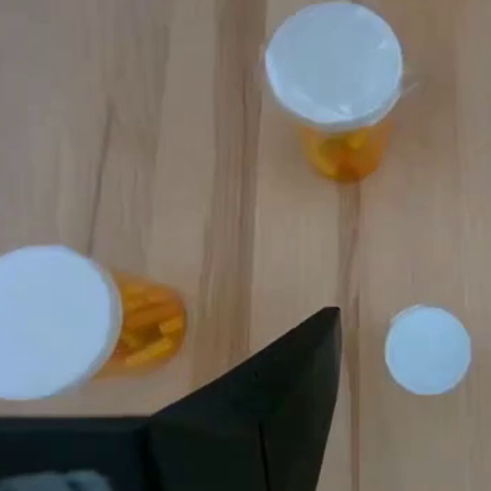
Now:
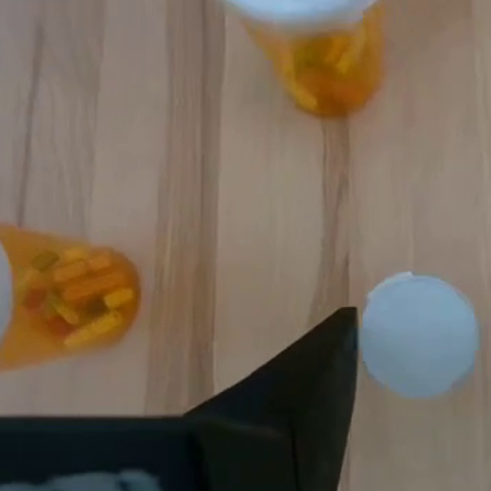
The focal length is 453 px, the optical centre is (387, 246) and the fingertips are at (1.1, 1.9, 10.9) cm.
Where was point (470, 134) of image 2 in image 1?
[455, 197]
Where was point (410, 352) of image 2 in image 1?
[420, 359]
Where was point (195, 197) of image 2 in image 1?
[235, 244]
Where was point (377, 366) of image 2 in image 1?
[396, 370]
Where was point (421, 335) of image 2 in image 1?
[428, 347]
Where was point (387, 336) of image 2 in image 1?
[403, 349]
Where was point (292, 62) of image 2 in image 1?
[317, 140]
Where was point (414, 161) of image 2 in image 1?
[412, 217]
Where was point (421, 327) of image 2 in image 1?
[428, 341]
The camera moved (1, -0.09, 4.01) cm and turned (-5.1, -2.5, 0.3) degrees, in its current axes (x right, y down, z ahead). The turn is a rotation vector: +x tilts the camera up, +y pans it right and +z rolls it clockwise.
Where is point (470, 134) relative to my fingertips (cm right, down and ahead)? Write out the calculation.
Match in image 1: (455, 197)
Lens distortion: small
Without the rotation = (455, 197) rotated by (5.1, 2.5, -0.3) degrees = (476, 155)
Disparity in y = 155 - 134 = 21 px
Pixels from centre = 155 - 246 = -91 px
Depth = (focal length * move down - pixels from centre * move ahead) / disparity = (453 * (-0.09) - (-91) * 4.01) / 21 = (-40.77 - (-364.91)) / 21 = 324.14 / 21 = 15.4 cm
Right of the camera = (x - centre x) * depth / focal length = (470 - 387) * 15.4 / 453 = 2.8 cm
Down from the camera = (y - centre y) * depth / focal length = (134 - 246) * 15.4 / 453 = -3.8 cm
Offset = (right, down, depth) - fingertips = (2.8, -3.8, 15.4) - (1.1, 1.9, 10.9) = (1.7, -5.7, 4.5) cm
Between the fingers? no
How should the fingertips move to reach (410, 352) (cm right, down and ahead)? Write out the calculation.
Match in image 1: (420, 359)
Lens distortion: small
Without the rotation = (420, 359) rotated by (5.1, 2.5, -0.3) degrees = (440, 317)
Disparity in y = 317 - 352 = -35 px
Pixels from centre = 317 - 246 = 71 px
Depth = (focal length * move down - pixels from centre * move ahead) / disparity = (453 * (-0.09) - 71 * 4.01) / (-35) = (-40.77 - 284.71) / (-35) = -325.48 / (-35) = 9.3 cm
Right of the camera = (x - centre x) * depth / focal length = (410 - 387) * 9.3 / 453 = 0.5 cm
Down from the camera = (y - centre y) * depth / focal length = (352 - 246) * 9.3 / 453 = 2.2 cm
Offset = (right, down, depth) - fingertips = (0.5, 2.2, 9.3) - (1.1, 1.9, 10.9) = (-0.6, 0.3, -1.6) cm
Between the fingers? yes
